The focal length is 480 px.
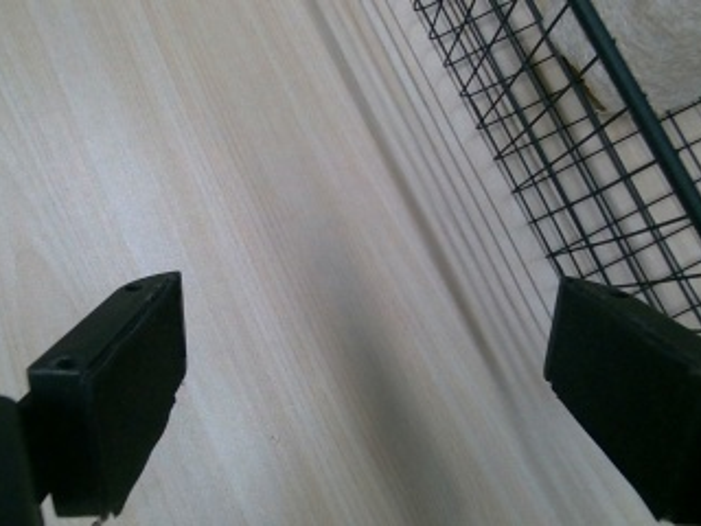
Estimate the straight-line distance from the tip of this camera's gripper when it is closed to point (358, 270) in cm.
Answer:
6.2

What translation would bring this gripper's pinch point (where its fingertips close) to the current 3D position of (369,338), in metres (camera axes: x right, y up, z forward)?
(0.005, -0.021, 0.059)

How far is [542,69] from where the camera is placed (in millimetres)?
185

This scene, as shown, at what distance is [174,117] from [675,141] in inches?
7.40

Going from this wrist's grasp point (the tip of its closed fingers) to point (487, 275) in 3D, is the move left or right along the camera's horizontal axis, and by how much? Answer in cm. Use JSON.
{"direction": "right", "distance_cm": 4.8}

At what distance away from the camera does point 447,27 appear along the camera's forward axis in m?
0.186

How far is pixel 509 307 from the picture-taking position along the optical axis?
6.89 inches

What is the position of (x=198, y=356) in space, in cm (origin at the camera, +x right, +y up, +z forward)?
(-5.5, -3.4, 16.9)

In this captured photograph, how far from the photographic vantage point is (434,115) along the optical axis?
0.596 ft

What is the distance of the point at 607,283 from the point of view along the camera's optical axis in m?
0.176

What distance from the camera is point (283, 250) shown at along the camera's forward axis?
0.174m

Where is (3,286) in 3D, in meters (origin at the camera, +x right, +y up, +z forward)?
(-0.130, -0.009, 0.168)

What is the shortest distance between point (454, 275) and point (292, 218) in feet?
0.205

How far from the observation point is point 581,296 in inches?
3.57

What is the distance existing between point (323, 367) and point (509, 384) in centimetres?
6.6

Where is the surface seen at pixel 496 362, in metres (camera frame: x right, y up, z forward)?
(0.051, -0.035, 0.173)

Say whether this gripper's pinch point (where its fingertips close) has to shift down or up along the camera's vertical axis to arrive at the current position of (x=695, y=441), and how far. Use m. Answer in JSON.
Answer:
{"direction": "down", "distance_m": 0.017}

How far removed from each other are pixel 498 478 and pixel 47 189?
19.6 centimetres

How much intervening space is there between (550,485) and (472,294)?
7.1 centimetres

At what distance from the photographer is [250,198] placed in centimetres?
17.5

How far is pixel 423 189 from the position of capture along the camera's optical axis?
0.585 feet

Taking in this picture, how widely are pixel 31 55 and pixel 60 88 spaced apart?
1.9cm
